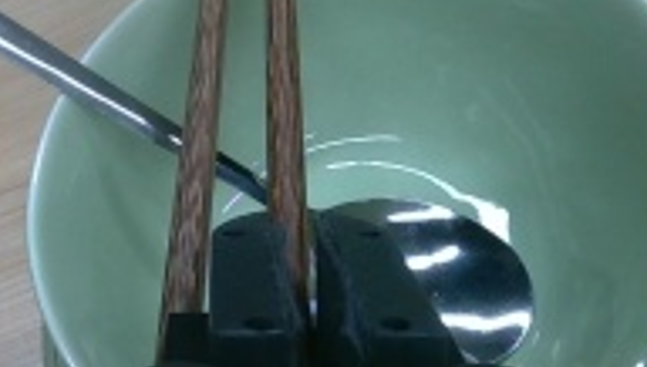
the point at column 5, row 18 depth: 138 millimetres
lens-to-point at column 433, row 65 distance: 178 millimetres
distance the point at column 352, row 335 to the point at column 5, row 18: 99 millimetres
camera depth of the point at column 96, row 21: 251 millimetres
measured depth of the point at column 355, row 102: 187 millimetres
